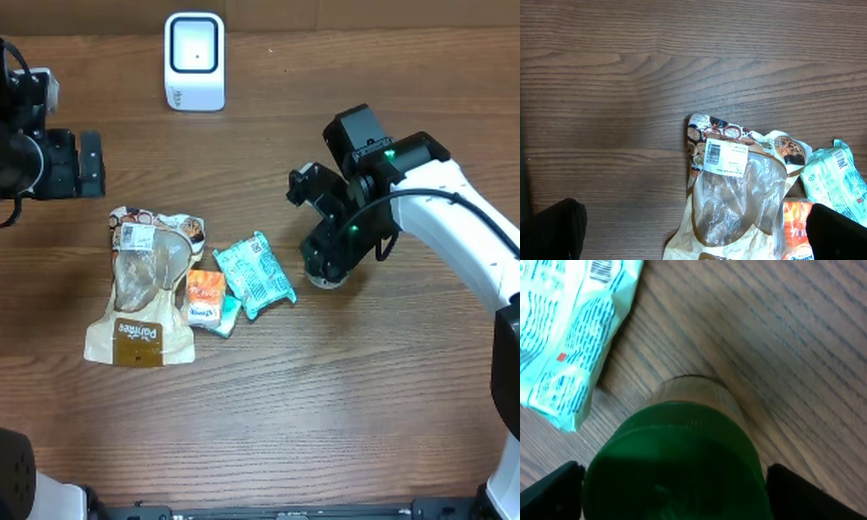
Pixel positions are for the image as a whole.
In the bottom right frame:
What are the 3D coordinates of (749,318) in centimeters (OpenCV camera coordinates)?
(3.4, -4.3, 14.2)

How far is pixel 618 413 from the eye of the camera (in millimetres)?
162

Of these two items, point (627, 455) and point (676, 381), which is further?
point (676, 381)

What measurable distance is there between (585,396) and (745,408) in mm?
98

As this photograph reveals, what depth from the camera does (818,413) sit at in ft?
0.497

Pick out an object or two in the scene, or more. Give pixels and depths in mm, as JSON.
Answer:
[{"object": "green-capped bottle", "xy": [676, 466], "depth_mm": 69}]

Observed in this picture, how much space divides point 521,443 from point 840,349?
23.3cm

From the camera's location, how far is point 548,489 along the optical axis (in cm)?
6.8

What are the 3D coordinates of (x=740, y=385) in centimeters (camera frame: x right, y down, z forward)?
(3.0, -0.3, 15.1)

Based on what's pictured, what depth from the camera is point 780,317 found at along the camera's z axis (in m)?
0.140

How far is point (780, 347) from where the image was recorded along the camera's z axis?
144 millimetres

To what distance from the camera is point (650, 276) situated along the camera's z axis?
0.461 feet

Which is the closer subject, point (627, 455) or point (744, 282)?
point (627, 455)

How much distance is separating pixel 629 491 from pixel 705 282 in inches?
4.72

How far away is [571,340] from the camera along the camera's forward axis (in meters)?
0.127

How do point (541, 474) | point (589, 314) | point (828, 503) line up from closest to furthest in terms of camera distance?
1. point (828, 503)
2. point (589, 314)
3. point (541, 474)

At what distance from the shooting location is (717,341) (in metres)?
0.146

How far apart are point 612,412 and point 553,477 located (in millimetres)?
90
